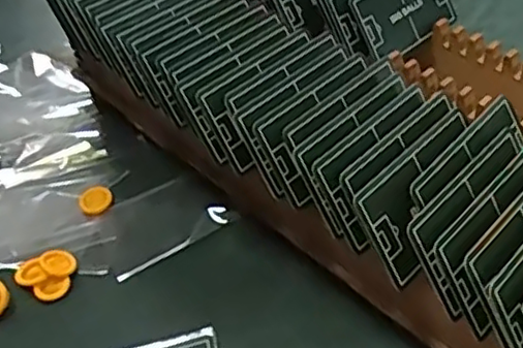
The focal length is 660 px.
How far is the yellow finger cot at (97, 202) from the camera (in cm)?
44.2
